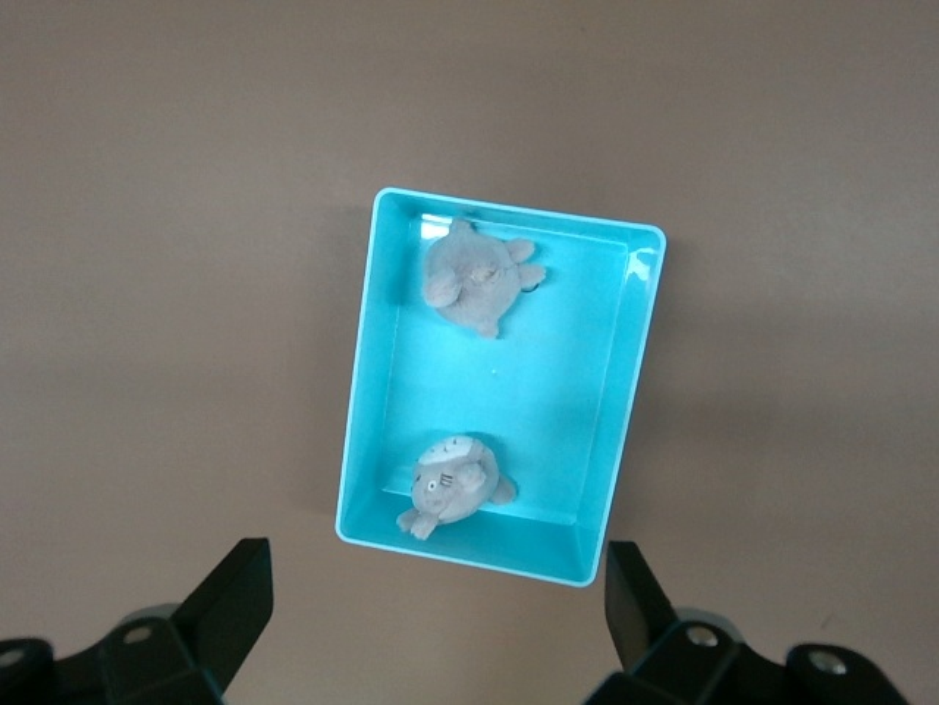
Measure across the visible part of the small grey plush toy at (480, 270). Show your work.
True span ≈ 9.2 cm
Edges: (443, 316), (504, 241)
Span in the image = √((504 - 443)² + (316 - 241)²) = 97 px
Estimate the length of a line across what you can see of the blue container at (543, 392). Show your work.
True span ≈ 24.7 cm
Edges: (353, 368), (629, 408)
Span in the image = √((629 - 353)² + (408 - 368)²) = 279 px
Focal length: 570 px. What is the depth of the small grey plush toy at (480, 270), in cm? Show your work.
Distance = focal length × true span / span in the image = 570 × 9.2 / 97 = 54.1 cm
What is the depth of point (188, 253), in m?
0.59
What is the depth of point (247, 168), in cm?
57.5
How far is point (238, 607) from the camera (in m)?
0.13
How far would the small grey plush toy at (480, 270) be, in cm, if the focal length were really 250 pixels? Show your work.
Distance = focal length × true span / span in the image = 250 × 9.2 / 97 = 23.7 cm
